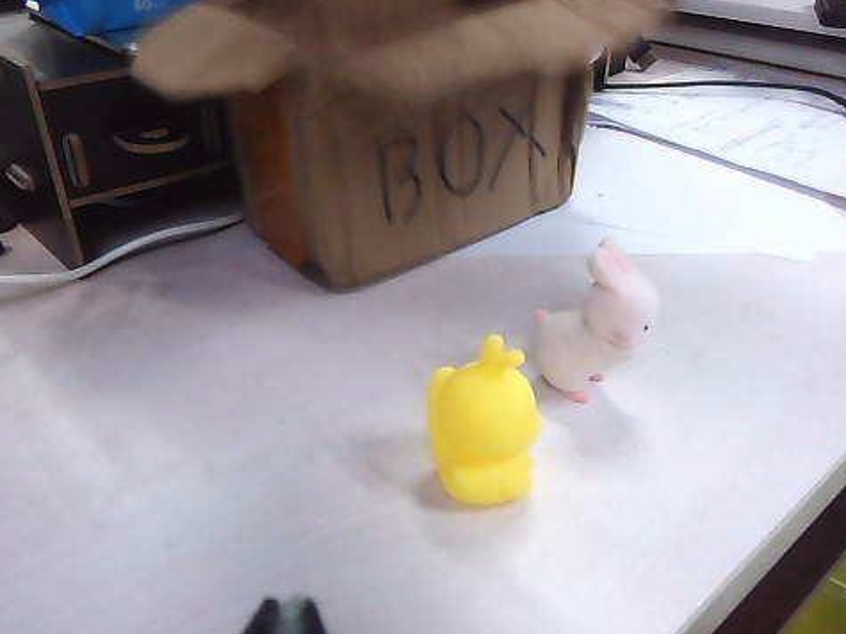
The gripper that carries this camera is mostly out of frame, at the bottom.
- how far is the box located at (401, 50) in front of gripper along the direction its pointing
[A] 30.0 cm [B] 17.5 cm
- A
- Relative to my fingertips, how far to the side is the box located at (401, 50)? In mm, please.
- Right 20 mm
